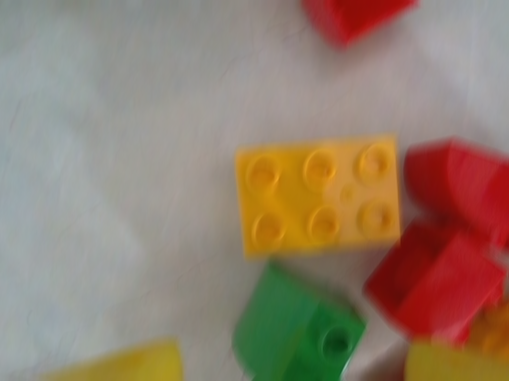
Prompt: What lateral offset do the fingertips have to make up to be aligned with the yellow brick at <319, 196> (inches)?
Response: right 0.3 in

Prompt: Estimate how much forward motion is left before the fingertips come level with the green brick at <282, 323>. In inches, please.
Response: 0.6 in

